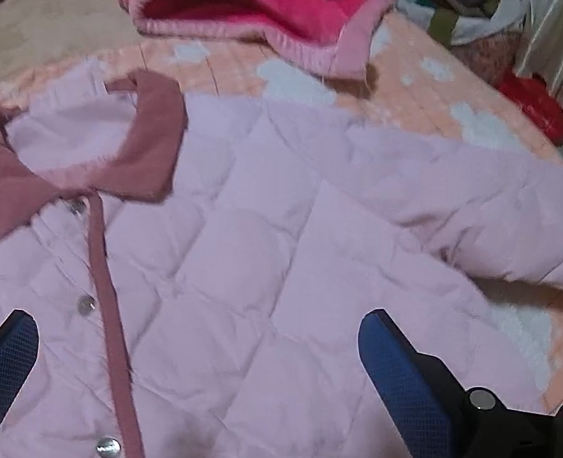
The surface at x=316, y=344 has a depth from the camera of 24.5 cm.
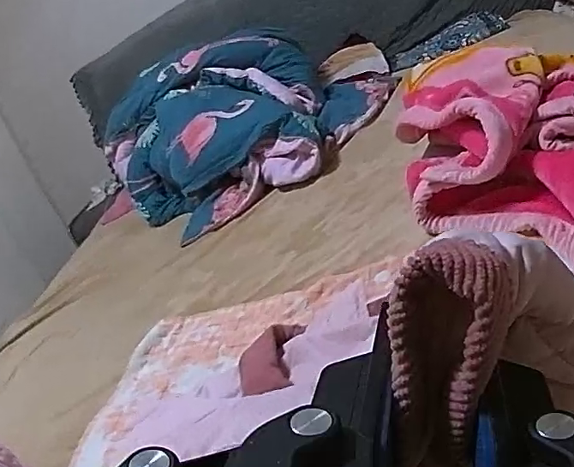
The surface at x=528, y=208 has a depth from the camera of 64.2 cm.
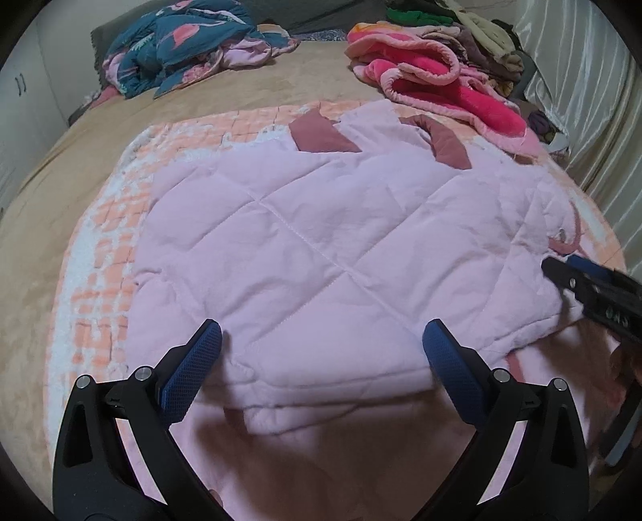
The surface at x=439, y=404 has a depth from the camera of 11.8 cm.
